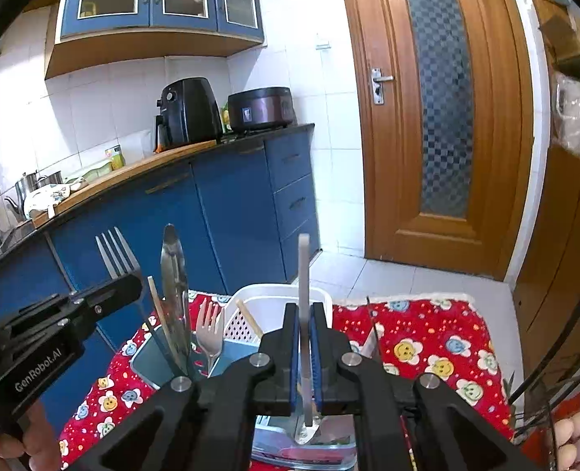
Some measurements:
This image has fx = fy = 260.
> Say how far the spot at [157, 370] is from the spot at [315, 98]. I need it in metres. Digits only.
1.334
> Say how far the spot at [337, 450] is from the spot at [163, 75]. I need it in metres. Digits only.
1.456
> Say how far the spot at [393, 233] is from the spot at [95, 300]. I need it in metres. Digits only.
1.360
> From the camera's point of view, is the spot at [95, 300] or the spot at [157, 370] farther away?
spot at [157, 370]
